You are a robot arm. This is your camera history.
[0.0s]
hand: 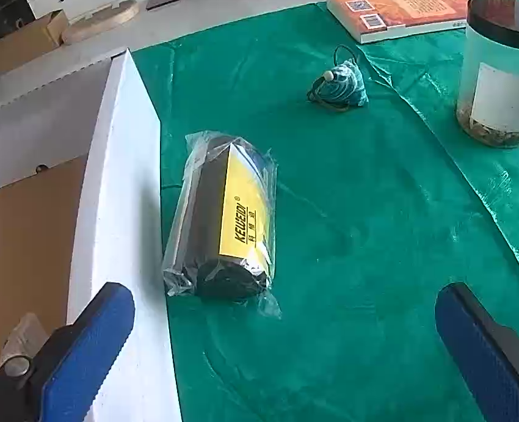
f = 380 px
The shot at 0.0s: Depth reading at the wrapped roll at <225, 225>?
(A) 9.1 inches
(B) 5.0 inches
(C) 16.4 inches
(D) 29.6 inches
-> (A)
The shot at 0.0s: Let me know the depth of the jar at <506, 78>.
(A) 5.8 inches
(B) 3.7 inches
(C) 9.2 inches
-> (C)
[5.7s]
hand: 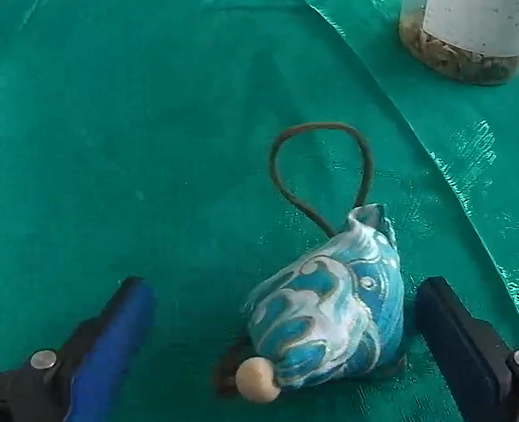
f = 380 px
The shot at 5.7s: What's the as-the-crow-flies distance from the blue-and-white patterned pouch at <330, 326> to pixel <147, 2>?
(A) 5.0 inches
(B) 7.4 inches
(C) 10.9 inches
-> (C)
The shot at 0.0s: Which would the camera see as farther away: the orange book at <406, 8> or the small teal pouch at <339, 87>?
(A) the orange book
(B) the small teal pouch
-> (A)
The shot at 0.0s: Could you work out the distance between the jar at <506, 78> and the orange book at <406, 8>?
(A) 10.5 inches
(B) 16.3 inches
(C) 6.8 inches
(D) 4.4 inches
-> (A)
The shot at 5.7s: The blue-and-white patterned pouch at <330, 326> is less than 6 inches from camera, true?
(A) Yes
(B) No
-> (A)
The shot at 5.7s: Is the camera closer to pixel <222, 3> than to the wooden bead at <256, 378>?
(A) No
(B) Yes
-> (A)
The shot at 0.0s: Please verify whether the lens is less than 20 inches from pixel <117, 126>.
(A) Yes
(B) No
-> (A)
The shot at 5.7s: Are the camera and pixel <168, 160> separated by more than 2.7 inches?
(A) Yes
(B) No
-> (A)
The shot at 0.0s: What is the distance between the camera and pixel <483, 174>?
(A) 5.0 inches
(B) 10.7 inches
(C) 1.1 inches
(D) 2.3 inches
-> (B)
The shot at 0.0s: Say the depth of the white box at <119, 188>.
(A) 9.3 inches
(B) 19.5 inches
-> (A)
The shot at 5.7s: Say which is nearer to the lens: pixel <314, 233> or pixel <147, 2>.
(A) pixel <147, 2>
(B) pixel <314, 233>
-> (B)
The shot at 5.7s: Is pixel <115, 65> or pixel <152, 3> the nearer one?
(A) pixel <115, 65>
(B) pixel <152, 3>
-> (A)
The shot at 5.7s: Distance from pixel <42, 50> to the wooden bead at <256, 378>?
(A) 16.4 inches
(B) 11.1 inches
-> (B)
